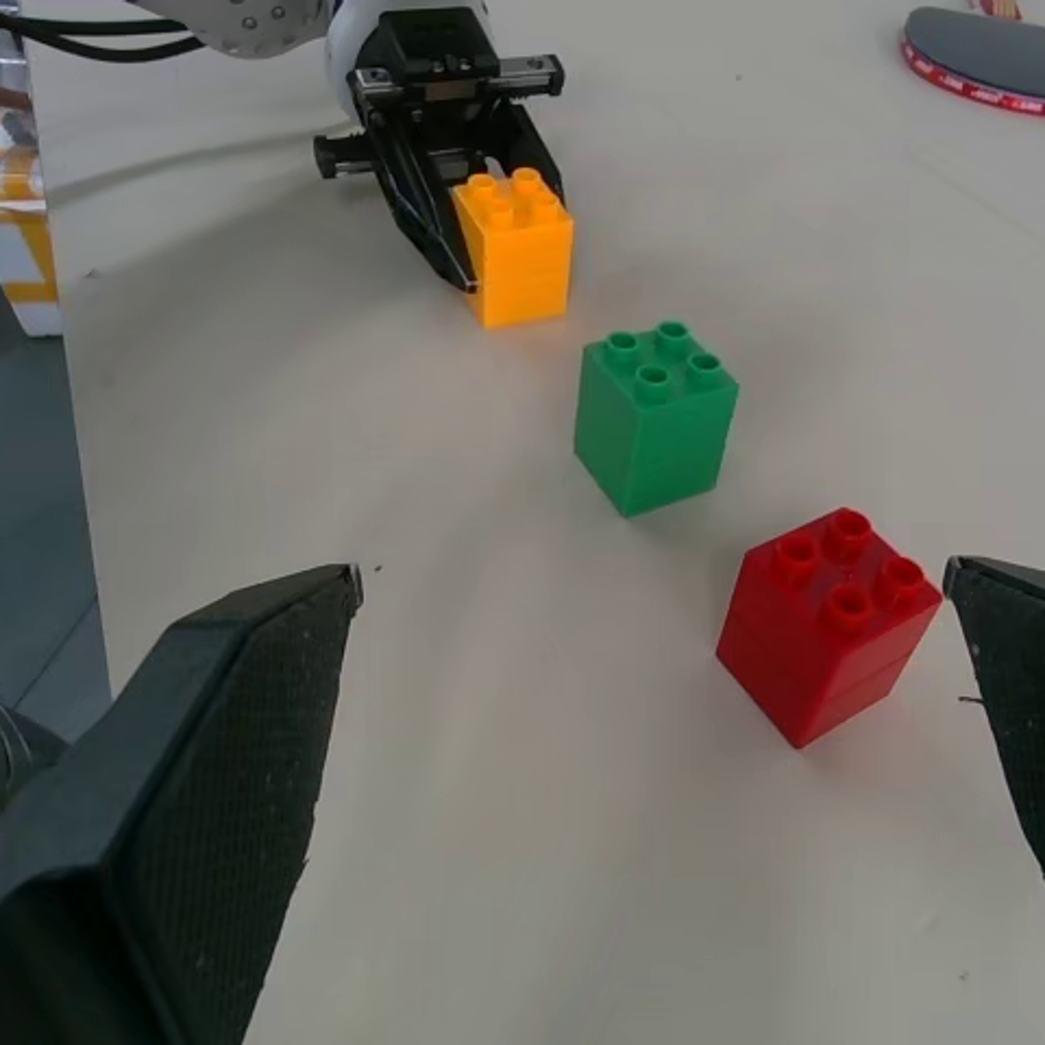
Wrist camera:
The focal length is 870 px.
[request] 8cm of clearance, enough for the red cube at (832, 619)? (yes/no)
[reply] Yes.
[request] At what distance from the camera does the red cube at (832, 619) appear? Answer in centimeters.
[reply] 17.5cm.
